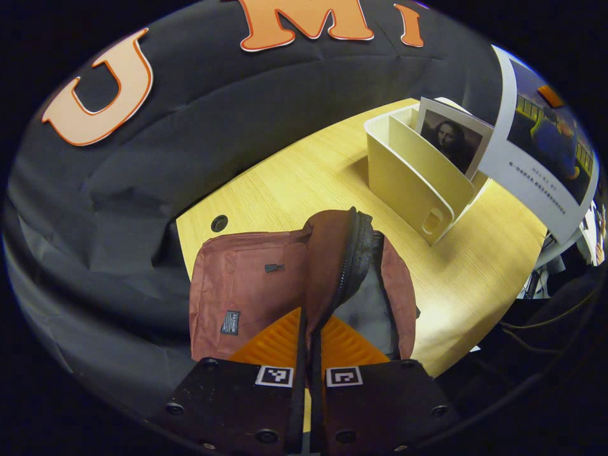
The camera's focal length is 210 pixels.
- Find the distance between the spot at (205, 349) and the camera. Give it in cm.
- 26.6 cm from the camera.
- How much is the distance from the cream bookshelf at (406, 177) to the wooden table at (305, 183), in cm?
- Around 27.8 cm, point to point.
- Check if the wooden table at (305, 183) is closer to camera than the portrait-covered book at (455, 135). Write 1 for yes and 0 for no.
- 0
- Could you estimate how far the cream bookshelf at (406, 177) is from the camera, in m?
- Its depth is about 0.312 m.
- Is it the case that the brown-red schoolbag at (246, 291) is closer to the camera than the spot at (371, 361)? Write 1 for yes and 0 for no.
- 0
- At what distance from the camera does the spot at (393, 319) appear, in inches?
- That's 10.5 in.
